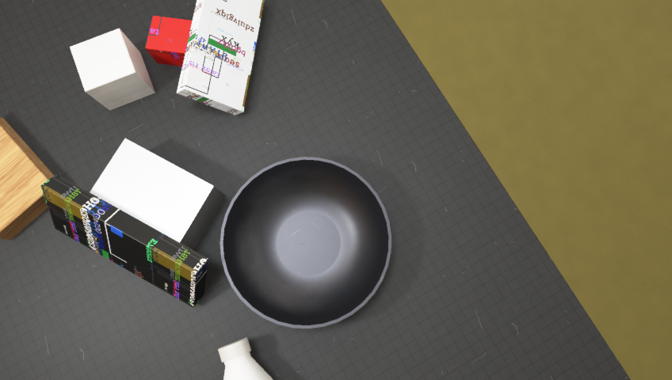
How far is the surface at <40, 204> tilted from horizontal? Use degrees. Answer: About 90°.
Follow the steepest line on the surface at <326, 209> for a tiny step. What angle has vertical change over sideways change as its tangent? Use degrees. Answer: About 6°.
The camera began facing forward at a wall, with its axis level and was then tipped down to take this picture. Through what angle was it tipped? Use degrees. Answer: About 79°.
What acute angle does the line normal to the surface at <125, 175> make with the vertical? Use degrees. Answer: About 0°.
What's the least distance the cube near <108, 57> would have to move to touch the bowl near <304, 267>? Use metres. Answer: About 0.167 m.
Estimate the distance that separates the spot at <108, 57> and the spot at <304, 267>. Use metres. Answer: About 0.307 m.
